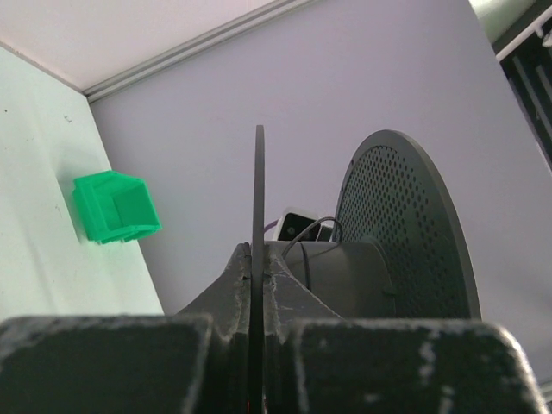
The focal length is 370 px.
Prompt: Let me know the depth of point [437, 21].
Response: That's 896 mm.

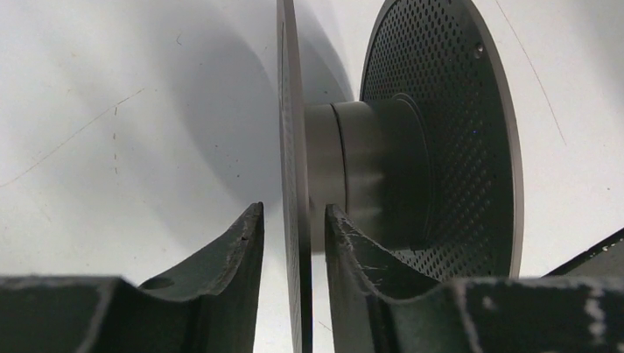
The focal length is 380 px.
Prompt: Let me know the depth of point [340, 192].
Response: That's 167 mm.

